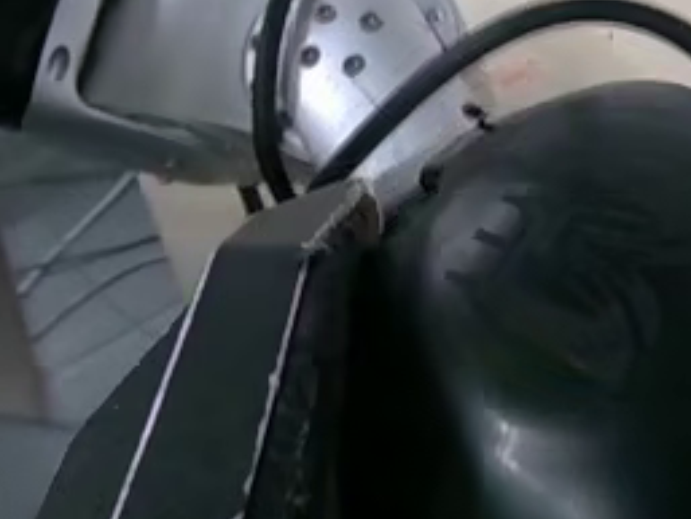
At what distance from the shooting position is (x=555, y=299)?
0.236 ft

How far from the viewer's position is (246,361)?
0.230 feet

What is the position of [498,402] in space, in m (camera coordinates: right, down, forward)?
(0.010, 0.009, 0.070)

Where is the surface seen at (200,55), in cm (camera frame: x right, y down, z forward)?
(-3.5, -5.0, 25.7)

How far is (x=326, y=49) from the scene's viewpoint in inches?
9.64

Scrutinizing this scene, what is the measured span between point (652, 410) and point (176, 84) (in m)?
0.207

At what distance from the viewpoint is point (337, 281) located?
0.083 m

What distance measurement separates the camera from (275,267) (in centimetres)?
7.7

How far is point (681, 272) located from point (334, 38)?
184 mm

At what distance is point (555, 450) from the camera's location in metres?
0.067

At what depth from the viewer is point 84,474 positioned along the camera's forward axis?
0.066 meters

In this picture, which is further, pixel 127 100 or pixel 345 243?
pixel 127 100

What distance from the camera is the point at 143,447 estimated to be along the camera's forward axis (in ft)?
0.216

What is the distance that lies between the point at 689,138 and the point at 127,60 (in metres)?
0.200

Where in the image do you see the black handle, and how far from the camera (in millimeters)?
(619, 342), 69 millimeters
